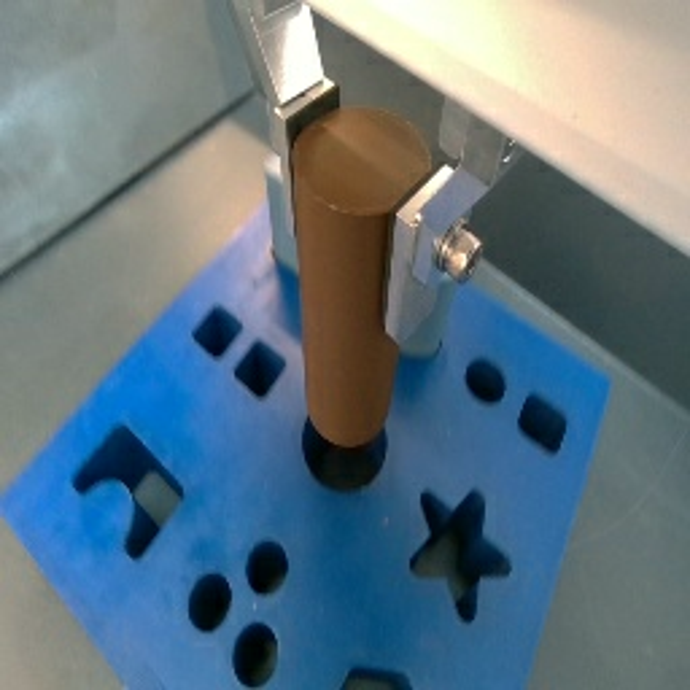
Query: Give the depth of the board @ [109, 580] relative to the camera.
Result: 184 millimeters
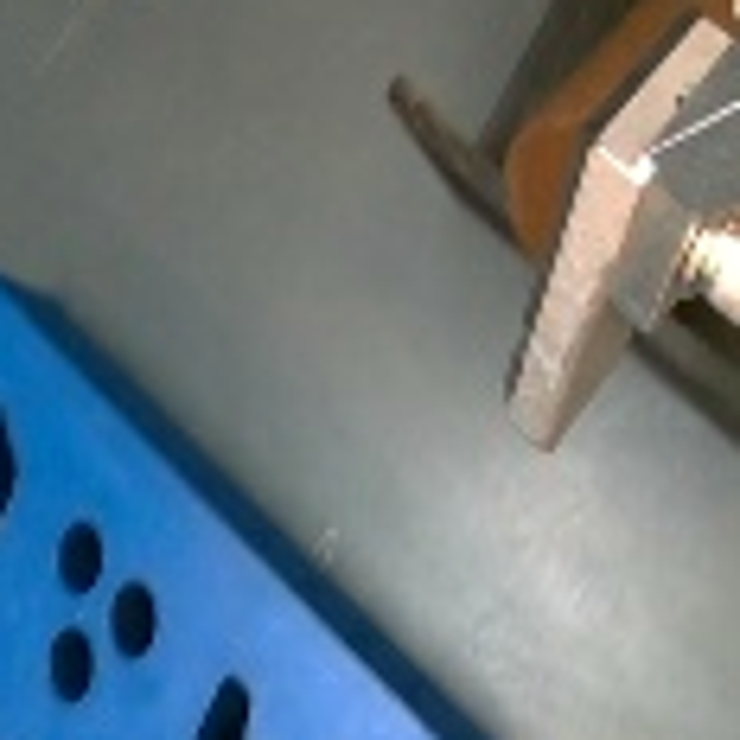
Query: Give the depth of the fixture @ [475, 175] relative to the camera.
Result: 287 millimeters
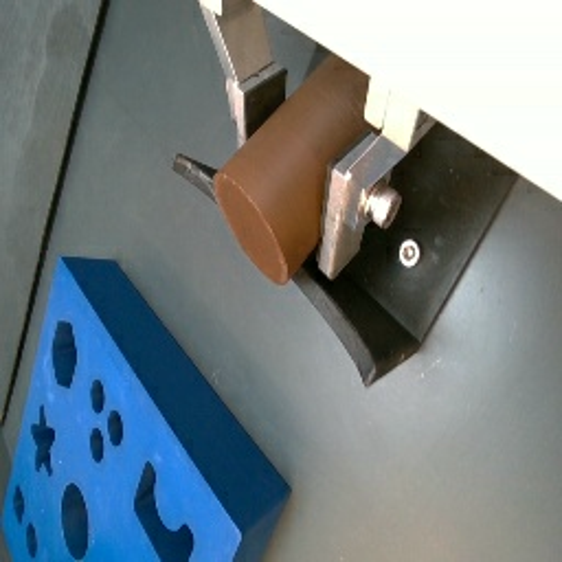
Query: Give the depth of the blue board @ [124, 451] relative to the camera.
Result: 229 millimeters
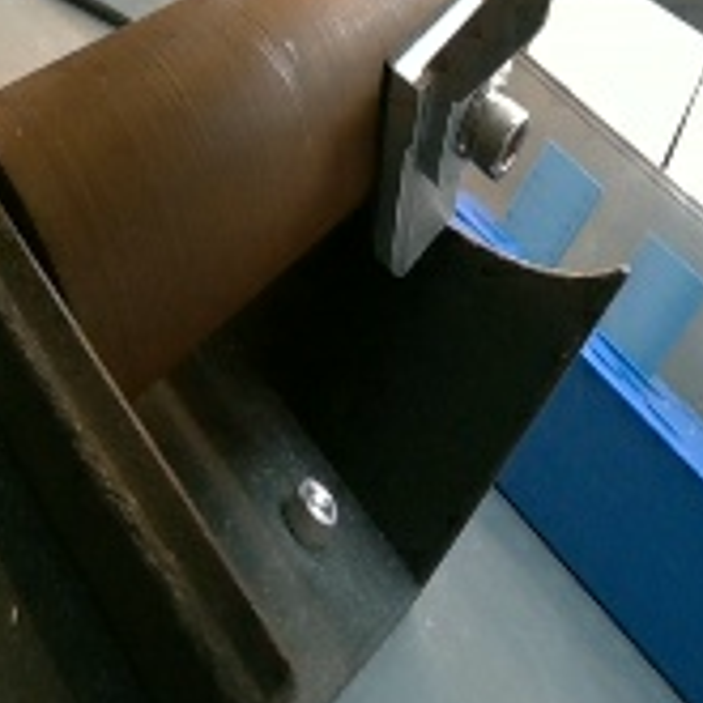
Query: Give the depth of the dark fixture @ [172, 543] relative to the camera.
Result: 69 millimeters
